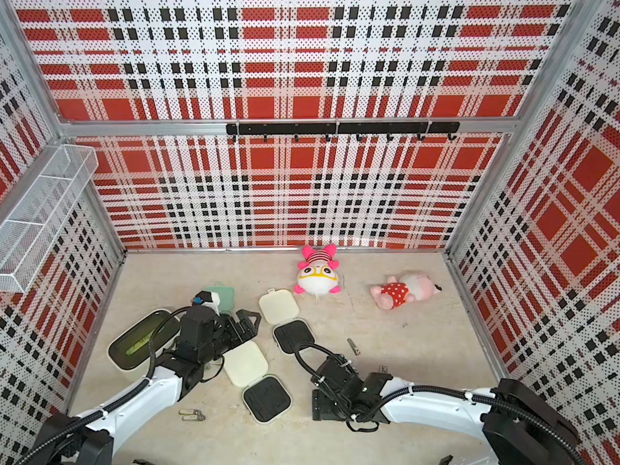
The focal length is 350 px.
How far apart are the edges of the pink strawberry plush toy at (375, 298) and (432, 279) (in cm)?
18.8
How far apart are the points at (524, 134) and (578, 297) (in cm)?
44.0
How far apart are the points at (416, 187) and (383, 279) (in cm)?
30.4
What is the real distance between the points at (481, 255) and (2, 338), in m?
1.312
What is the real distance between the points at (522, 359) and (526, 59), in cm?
73.6
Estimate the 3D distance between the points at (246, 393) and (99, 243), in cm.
69.3
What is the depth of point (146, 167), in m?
1.024
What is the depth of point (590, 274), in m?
0.736
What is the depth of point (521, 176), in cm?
93.8
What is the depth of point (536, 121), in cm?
87.9
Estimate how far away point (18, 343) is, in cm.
78.5
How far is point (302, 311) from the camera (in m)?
1.067
